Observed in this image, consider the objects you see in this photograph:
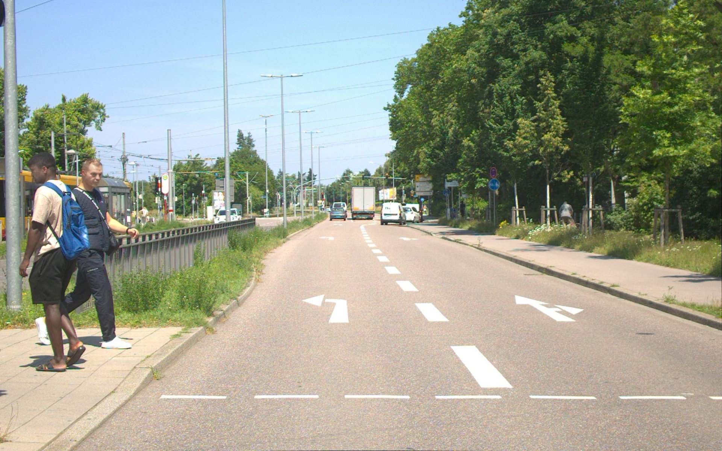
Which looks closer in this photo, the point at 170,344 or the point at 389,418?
the point at 389,418

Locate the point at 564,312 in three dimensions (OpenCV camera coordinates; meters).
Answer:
(2.89, 1.27, 18.11)

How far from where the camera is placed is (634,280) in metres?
23.3

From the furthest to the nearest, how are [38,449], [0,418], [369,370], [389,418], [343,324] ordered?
[343,324], [369,370], [389,418], [0,418], [38,449]

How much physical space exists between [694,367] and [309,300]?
9038 millimetres

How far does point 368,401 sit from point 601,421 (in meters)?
1.82

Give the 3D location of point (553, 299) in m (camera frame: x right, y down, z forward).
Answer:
(3.09, 1.24, 20.46)

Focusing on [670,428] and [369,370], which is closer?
[670,428]

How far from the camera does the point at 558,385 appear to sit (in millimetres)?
10667

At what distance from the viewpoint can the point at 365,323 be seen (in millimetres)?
16380

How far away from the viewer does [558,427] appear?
28.8 ft

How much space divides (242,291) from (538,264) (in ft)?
46.0

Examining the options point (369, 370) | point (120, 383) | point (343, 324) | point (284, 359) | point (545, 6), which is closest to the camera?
point (120, 383)

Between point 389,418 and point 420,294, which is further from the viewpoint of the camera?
point 420,294

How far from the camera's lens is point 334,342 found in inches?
548

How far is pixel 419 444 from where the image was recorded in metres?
8.04

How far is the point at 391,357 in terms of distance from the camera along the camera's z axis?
493 inches

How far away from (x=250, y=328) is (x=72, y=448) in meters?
7.94

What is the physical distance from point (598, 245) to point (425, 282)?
1387 centimetres

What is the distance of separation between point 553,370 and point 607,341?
2741mm

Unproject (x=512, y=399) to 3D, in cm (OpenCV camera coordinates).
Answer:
(118, 137, 992)

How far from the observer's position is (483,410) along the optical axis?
9.44 m

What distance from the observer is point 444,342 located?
13.9 m
